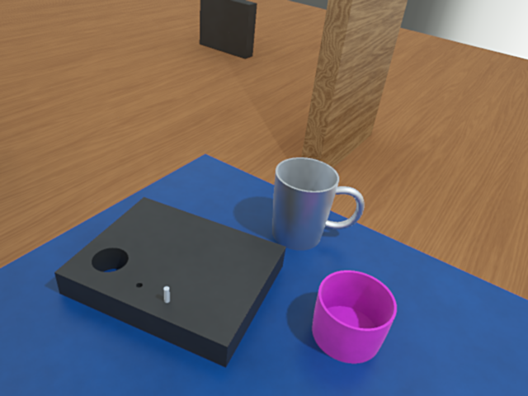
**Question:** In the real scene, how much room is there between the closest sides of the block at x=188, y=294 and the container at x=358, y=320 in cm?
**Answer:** 5.8 centimeters

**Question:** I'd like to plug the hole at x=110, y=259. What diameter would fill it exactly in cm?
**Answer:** 3.9 centimeters

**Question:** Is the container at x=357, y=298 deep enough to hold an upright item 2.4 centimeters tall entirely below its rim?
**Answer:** yep

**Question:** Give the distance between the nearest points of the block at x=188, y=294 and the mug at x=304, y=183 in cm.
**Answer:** 3.2 centimeters

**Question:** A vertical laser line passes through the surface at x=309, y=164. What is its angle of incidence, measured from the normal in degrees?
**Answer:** 88°

